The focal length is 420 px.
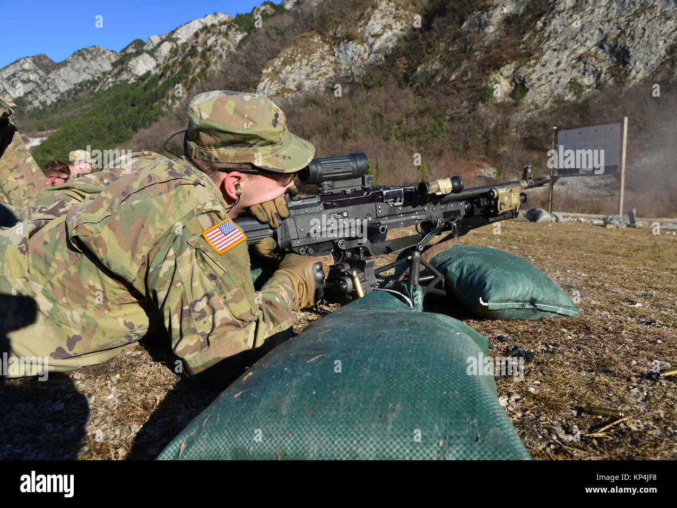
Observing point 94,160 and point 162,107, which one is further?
point 162,107

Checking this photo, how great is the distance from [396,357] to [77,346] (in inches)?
65.2

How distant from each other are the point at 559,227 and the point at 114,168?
9363mm

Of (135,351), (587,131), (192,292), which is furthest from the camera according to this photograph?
(587,131)

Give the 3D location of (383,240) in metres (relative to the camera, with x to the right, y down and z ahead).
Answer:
(0.39, -0.12, 3.64)

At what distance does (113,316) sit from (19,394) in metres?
0.59

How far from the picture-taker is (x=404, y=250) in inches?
156

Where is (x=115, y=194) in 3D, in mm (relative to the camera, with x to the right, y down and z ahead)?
(-999, -267, 1878)

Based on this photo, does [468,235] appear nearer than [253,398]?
No

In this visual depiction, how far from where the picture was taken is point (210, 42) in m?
45.3

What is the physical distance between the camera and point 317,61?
31469 millimetres

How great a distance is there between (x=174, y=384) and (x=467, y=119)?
79.8 feet

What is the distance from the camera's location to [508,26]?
26970 millimetres

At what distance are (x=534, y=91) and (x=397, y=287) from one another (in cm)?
2538

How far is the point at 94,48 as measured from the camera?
79.7 metres

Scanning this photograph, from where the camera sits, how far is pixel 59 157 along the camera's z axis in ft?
94.0

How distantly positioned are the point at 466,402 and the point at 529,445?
0.69 metres

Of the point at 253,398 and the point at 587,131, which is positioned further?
the point at 587,131

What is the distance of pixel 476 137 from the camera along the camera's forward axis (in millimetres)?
22797

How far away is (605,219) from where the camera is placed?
35.6ft

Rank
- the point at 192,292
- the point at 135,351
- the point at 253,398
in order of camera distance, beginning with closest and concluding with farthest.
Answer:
the point at 253,398
the point at 192,292
the point at 135,351

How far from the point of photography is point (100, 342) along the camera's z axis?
215cm

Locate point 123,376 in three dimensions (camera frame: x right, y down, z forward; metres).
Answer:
(-1.16, 0.66, 2.25)
